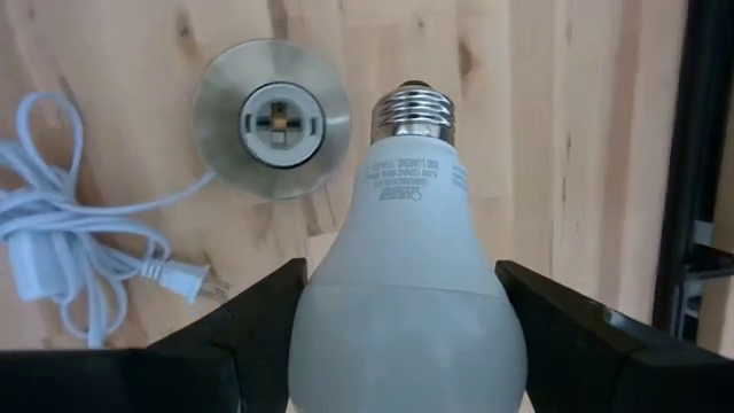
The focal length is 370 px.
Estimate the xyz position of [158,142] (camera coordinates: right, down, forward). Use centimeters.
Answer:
(-13.1, -4.1, 22.9)

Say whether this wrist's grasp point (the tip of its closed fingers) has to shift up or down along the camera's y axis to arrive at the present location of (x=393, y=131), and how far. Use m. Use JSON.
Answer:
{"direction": "up", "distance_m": 0.040}

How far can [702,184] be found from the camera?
360 mm

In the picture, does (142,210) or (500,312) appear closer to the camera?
(500,312)

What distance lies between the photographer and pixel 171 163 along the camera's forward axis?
234mm

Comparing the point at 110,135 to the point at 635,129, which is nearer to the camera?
the point at 110,135

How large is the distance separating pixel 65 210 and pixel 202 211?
7.1cm

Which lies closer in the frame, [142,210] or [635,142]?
[142,210]

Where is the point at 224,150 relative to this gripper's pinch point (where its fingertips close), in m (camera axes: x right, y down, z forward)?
(-0.100, -0.054, 0.116)

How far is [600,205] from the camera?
345 millimetres

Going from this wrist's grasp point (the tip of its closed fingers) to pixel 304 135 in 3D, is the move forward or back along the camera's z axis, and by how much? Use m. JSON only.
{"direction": "forward", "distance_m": 0.068}

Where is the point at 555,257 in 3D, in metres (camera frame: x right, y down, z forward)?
(0.171, 0.045, 0.344)

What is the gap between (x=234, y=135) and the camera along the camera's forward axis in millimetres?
225

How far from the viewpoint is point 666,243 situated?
0.38 m

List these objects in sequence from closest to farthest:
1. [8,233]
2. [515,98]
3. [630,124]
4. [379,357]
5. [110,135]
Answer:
[379,357]
[8,233]
[110,135]
[515,98]
[630,124]

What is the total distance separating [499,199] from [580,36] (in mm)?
145

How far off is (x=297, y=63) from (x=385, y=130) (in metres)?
0.15

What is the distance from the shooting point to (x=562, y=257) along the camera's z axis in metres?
0.35

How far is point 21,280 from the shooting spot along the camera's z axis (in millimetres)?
190

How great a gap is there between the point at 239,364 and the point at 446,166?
0.217 feet

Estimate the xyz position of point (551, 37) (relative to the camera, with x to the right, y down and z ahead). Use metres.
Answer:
(0.141, -0.135, 0.290)

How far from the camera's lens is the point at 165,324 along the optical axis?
0.840ft

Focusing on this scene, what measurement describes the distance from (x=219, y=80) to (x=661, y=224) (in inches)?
16.69

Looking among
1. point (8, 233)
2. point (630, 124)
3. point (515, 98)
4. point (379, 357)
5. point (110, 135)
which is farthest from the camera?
point (630, 124)

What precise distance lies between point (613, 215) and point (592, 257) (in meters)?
0.04

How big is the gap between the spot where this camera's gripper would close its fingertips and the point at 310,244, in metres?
0.17

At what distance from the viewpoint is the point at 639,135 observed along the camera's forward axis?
0.34m
